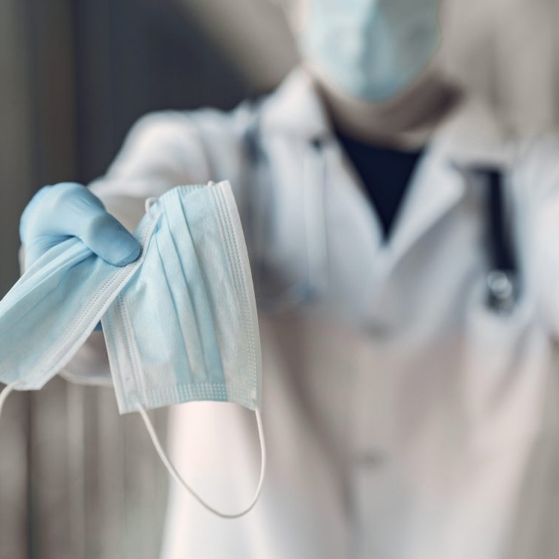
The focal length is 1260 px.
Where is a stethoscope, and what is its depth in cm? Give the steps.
Location: (317, 228)
Endpoints: (248, 220), (511, 247)
Span in the image = √((511 - 248)² + (247 - 220)²) = 264 px
Real span ≈ 23.5 cm
Distance = focal length · real span / span in the image = 1260 · 23.5 / 264 = 112.2 cm
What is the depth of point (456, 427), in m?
1.104
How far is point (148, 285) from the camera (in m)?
0.843
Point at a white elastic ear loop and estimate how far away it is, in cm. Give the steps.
Location: (185, 483)
Endpoints: (137, 410), (261, 487)
Span in the image = √((261 - 137)² + (487 - 410)²) = 146 px
Real span ≈ 9.7 cm
Distance = focal length · real span / span in the image = 1260 · 9.7 / 146 = 83.7 cm
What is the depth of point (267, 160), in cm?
115.6
